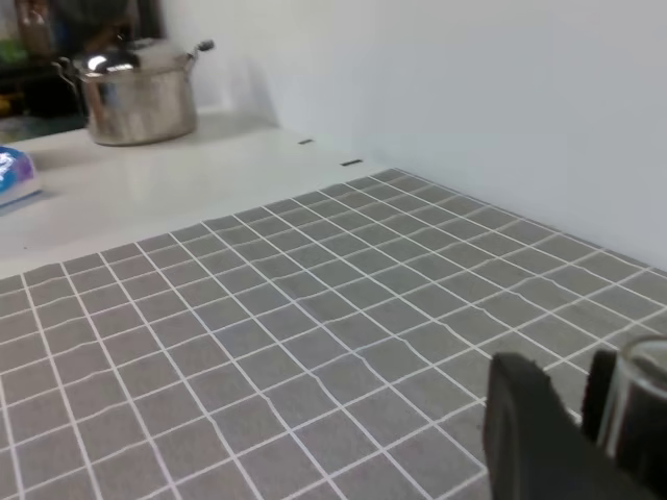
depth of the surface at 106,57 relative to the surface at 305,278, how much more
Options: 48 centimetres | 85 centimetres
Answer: 48 centimetres
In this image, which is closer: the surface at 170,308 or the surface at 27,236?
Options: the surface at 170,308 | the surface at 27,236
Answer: the surface at 170,308
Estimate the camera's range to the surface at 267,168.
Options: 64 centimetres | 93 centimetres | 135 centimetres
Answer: 93 centimetres
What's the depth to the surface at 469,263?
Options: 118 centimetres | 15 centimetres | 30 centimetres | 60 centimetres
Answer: 60 centimetres
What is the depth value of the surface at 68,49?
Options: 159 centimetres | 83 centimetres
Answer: 159 centimetres
